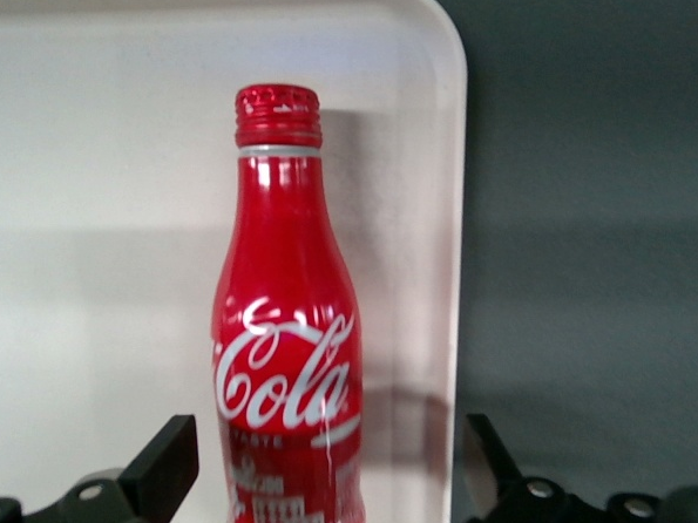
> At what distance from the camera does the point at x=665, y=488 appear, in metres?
0.188
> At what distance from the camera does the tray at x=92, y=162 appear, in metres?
0.195
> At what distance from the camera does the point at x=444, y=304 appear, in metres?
0.185
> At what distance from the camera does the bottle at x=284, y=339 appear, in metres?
0.137
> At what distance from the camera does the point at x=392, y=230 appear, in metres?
0.185
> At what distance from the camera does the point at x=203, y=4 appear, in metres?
0.181
